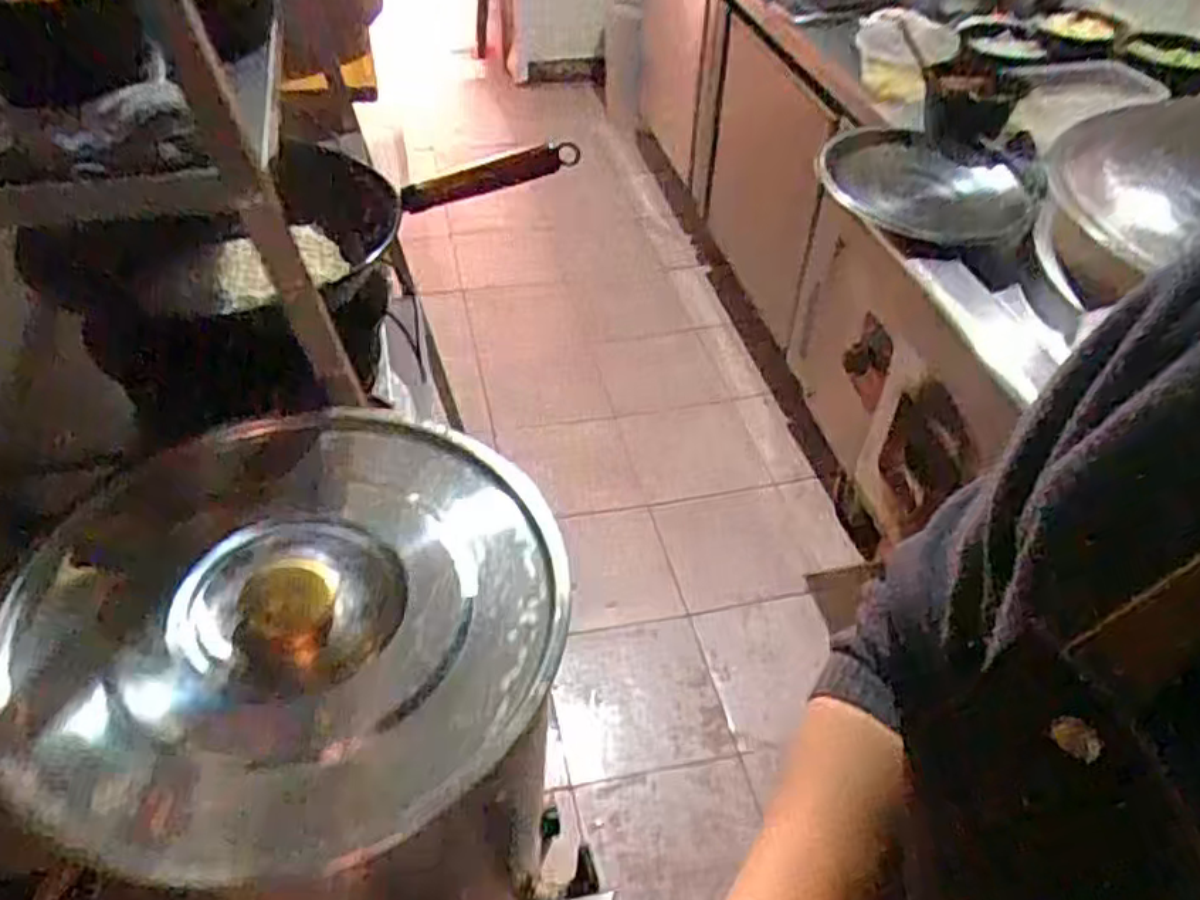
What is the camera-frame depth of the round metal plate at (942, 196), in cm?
135.7
